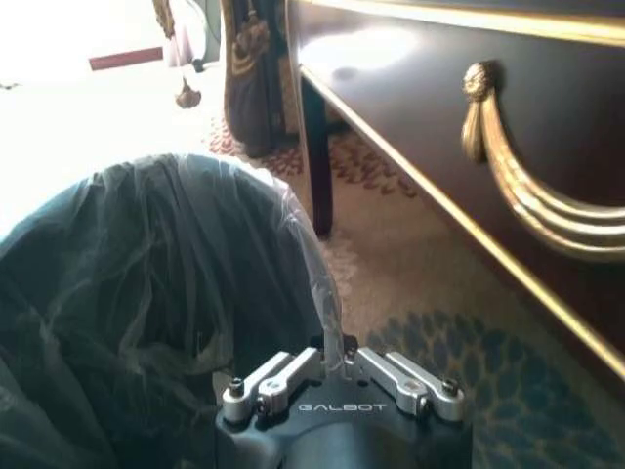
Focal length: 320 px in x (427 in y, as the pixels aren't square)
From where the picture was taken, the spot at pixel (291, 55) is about 27.2 inches away.
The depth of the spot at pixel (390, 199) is 35.3 inches.
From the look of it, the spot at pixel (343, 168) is 41.9 inches from the camera.
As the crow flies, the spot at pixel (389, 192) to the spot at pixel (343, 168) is 7.9 inches.
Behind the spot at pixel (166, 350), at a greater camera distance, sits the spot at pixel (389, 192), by 27.4 inches.
